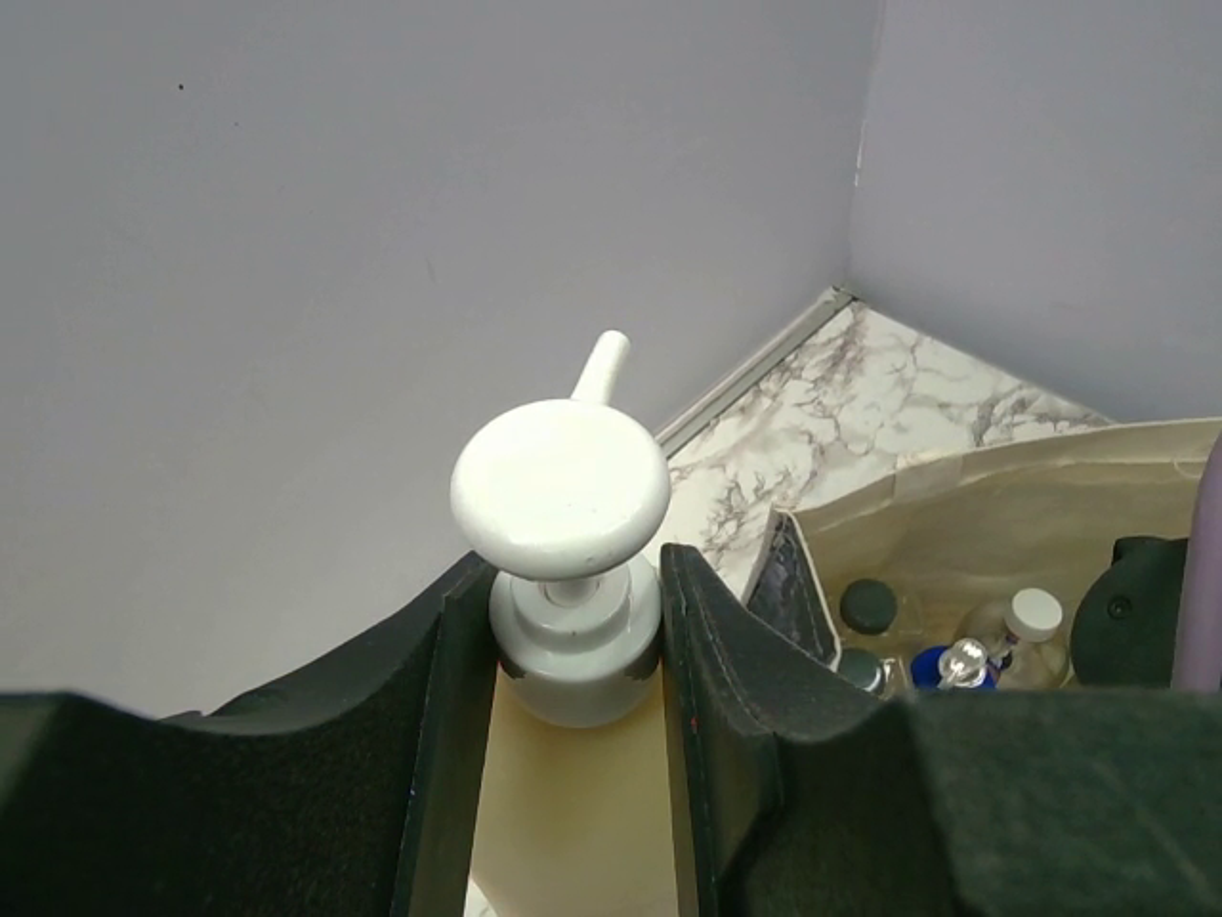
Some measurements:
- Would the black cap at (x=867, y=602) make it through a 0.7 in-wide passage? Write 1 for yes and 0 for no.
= 0
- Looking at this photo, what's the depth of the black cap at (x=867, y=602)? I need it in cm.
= 49.3
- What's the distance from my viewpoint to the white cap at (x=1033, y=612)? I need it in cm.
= 48.1
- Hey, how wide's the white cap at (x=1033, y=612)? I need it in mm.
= 35
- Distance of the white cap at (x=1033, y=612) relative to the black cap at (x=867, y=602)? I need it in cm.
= 10.5
